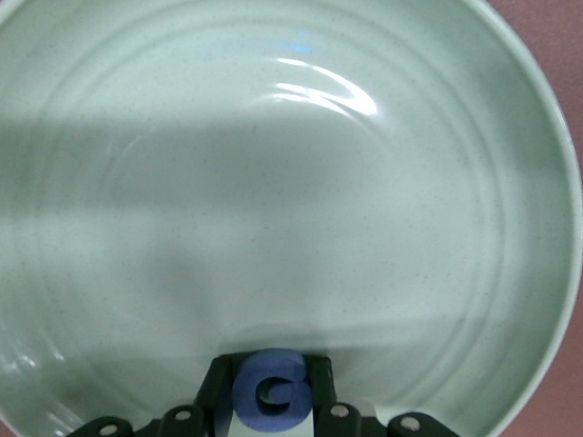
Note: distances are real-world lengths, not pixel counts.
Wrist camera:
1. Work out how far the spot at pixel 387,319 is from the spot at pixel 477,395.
approximately 4.0 cm
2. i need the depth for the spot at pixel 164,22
approximately 12.3 cm
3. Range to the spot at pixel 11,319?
approximately 13.8 cm
